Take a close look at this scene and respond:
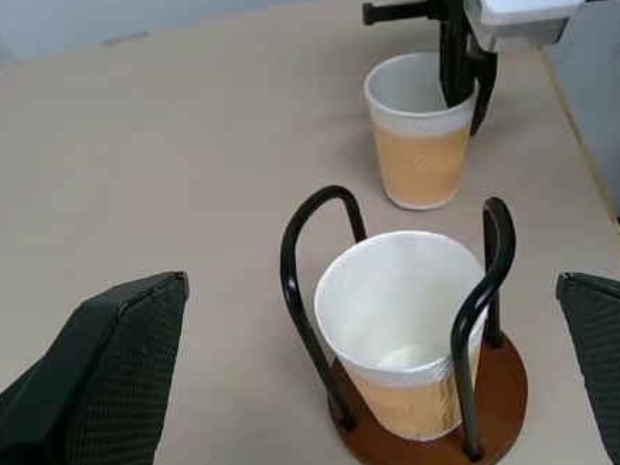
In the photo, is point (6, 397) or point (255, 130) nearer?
point (6, 397)

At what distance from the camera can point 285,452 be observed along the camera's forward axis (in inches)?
11.60

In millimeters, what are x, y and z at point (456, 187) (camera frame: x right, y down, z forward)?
(103, -32, 393)

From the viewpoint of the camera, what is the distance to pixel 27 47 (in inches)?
35.11

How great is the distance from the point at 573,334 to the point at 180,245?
0.356 m

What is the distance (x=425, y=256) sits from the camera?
25.3 cm

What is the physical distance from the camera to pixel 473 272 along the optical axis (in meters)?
0.236

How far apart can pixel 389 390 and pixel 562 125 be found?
286 mm

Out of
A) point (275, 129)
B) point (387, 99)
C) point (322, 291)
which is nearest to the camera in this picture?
point (322, 291)

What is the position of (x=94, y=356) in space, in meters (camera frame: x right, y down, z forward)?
(-0.027, 0.015, 0.068)

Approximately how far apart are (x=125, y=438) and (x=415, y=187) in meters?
0.323

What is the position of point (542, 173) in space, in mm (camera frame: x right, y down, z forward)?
(162, -41, 388)

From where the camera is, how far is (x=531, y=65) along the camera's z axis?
0.472 metres

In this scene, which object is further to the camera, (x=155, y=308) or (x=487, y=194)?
(x=487, y=194)

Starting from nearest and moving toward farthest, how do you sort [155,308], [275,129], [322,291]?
[155,308] < [322,291] < [275,129]

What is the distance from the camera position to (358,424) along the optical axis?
0.288m

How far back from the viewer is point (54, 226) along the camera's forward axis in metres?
0.480

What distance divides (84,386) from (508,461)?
0.829 ft

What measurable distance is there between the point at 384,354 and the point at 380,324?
25mm

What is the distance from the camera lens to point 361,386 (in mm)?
241

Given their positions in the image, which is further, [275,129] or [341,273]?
[275,129]

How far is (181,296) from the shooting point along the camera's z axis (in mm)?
103

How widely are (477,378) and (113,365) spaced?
25.4cm
